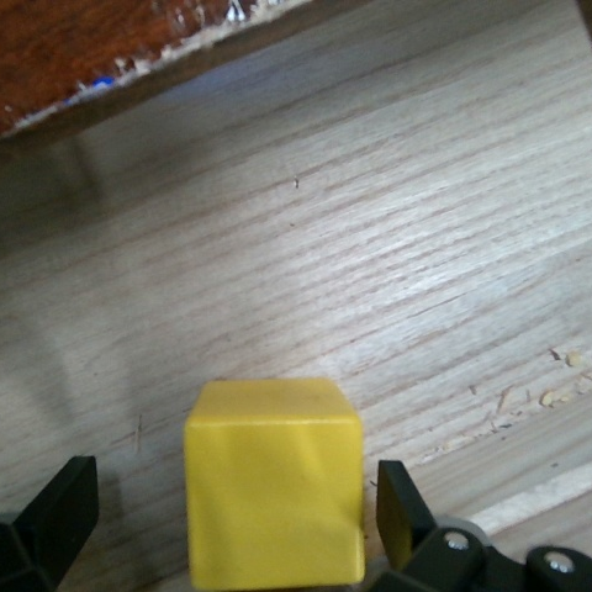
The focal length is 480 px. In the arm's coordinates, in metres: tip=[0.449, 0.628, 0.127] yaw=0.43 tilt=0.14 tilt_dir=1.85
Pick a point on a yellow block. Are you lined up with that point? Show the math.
Yellow block: at (274, 447)
Where the gripper would land: (241, 471)
Error right in the picture ≈ 0.011 m
Error up in the picture ≈ 0.018 m
Picture right, in the arm's axes = (cos(yaw), sin(yaw)) = (cos(0.43), sin(0.43)) = (0.909, 0.417)
Picture up, in the arm's axes = (-sin(yaw), cos(yaw)) = (-0.417, 0.909)
Move = error right × picture right + error up × picture up = 0.011 × (0.909, 0.417) + 0.018 × (-0.417, 0.909) = (0.002, 0.021) m
Target = tip + move = (0.449, 0.628) + (0.002, 0.021) = (0.451, 0.649) m
Distance to move = √(0.002² + 0.021²) = 0.021 m
Lined up (within 0.02 m)? 0.021 ≥ 0.02, so no
